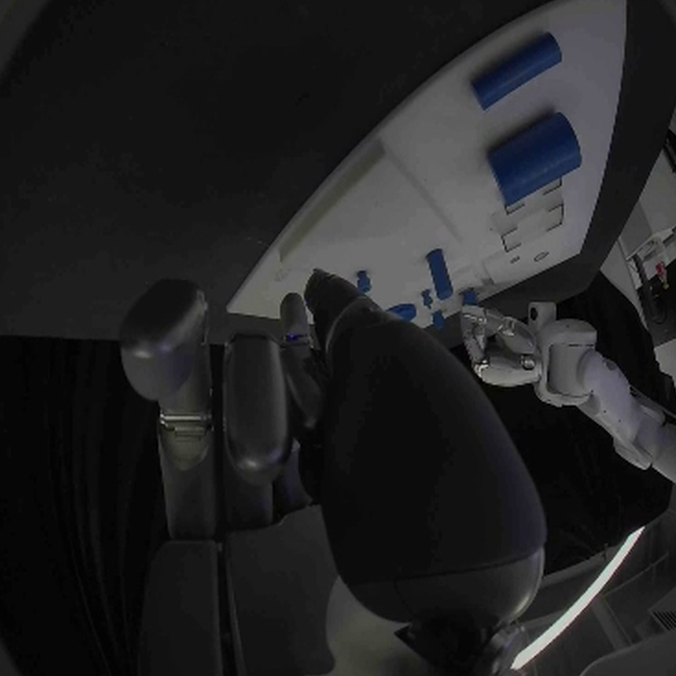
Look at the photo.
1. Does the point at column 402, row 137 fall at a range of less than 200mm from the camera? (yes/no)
yes
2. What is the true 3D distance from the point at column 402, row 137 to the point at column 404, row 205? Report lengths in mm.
41mm
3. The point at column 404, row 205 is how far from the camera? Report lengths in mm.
160mm
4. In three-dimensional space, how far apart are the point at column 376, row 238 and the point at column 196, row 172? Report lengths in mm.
135mm
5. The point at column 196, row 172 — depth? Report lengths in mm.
127mm
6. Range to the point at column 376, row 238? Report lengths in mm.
190mm
